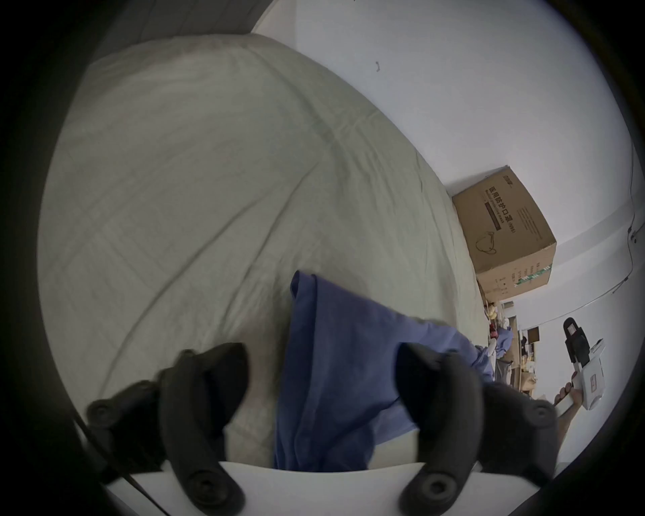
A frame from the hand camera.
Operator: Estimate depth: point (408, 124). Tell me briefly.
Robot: Point (408, 124) sits about 75.9 cm away.
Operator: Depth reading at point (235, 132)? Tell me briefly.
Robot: I'd estimate 14.3 cm.
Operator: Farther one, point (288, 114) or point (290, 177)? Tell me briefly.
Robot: Point (288, 114), it's more distant.
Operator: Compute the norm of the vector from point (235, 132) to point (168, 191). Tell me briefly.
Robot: About 9.3 cm, straight-line.
